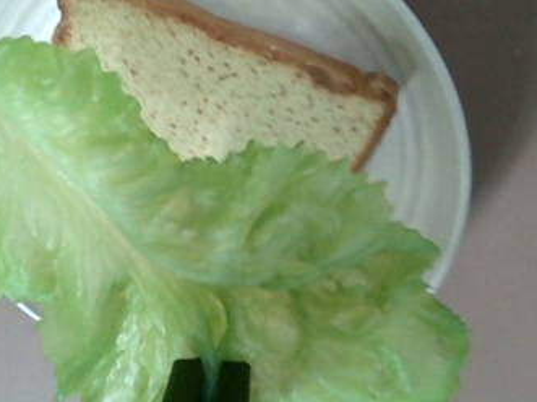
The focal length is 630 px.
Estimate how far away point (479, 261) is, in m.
0.252
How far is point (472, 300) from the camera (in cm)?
26.3
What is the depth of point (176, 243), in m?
0.150
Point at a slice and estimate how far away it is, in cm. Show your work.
Location: (221, 78)
Edges: (57, 27), (373, 150)
Size in pixels = sqrt((373 - 57)^2 + (150 - 27)^2) = 339 px
Real size ≈ 11.4 cm
Depth = focal length * real size / size in pixels = 630 * 11.4 / 339 = 21.2 cm
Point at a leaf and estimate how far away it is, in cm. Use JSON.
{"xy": [172, 250], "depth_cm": 15.0}
